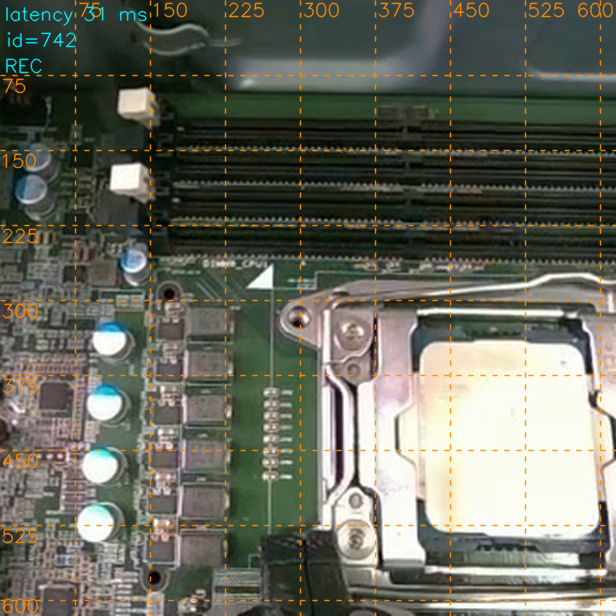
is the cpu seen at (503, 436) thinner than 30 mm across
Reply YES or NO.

NO

